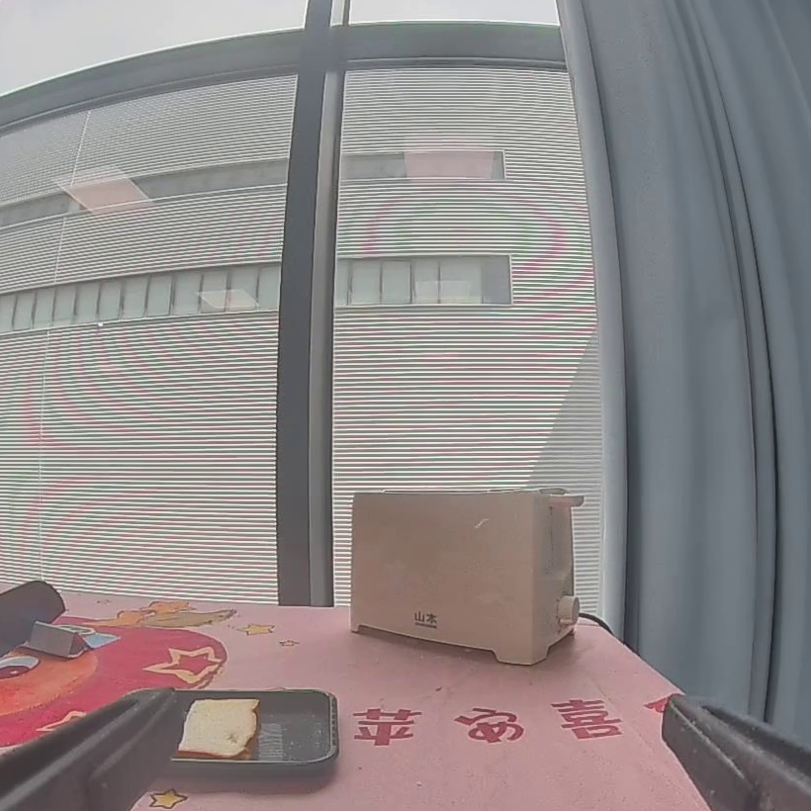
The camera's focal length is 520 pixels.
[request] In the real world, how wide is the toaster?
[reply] 5.9 in
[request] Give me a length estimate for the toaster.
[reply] 9.4 in
